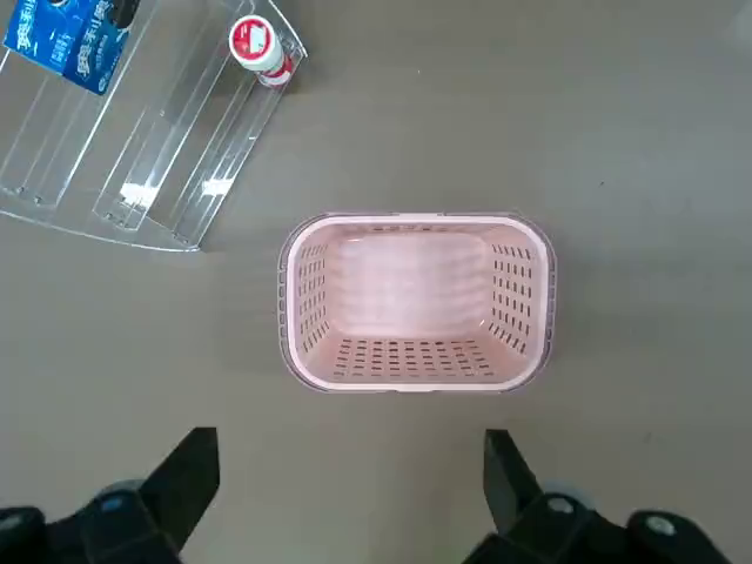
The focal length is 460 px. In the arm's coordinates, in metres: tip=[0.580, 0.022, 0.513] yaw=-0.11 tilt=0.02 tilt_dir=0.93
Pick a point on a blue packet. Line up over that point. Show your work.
Blue packet: pixel (76, 38)
Spot straight below the gripper: (375, 283)
Offset right in the picture ≈ -0.246 m
Offset up in the picture ≈ 0.236 m
Picture right, in the arm's axes = (cos(yaw), sin(yaw)) = (cos(-0.11), sin(-0.11)) = (0.994, -0.110)
Picture up, in the arm's axes = (-sin(yaw), cos(yaw)) = (0.110, 0.994)
Move = offset right · picture right + offset up · picture up = -0.246 · (0.994, -0.110) + 0.236 · (0.110, 0.994) = (-0.219, 0.262) m
New position = tip + move = (0.580, 0.022) + (-0.219, 0.262) = (0.361, 0.284) m
Length of the move = √((-0.219)² + 0.262²) = 0.341 m
Lined up to begin with (within 0.02 m)? 0.341 ≥ 0.02, so no
